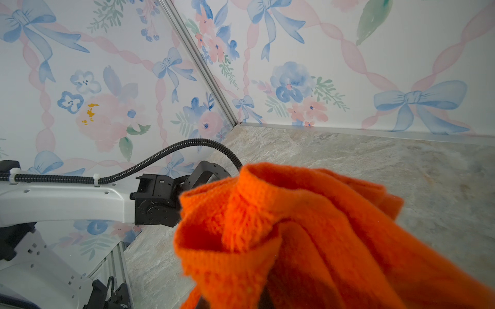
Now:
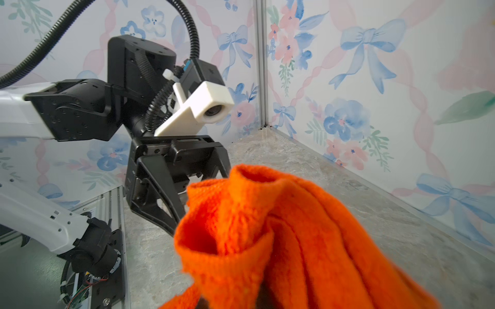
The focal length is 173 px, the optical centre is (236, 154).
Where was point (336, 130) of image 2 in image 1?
[289, 96]
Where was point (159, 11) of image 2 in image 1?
[87, 72]
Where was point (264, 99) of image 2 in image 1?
[223, 101]
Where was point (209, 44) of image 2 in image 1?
[146, 78]
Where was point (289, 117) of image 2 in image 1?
[249, 106]
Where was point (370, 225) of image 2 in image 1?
[348, 168]
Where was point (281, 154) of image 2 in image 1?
[254, 143]
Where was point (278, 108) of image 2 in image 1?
[238, 103]
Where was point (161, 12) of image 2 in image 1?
[89, 72]
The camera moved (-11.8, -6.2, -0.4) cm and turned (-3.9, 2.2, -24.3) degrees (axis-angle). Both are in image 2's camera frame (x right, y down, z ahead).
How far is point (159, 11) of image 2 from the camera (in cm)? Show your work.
In image 1: (87, 72)
Lens distortion: small, but non-square pixels can throw off triangulation
Estimated depth ~ 51.8 cm
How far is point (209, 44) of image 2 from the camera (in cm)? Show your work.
In image 1: (146, 78)
Lens distortion: small, but non-square pixels can throw off triangulation
Estimated depth ~ 63.9 cm
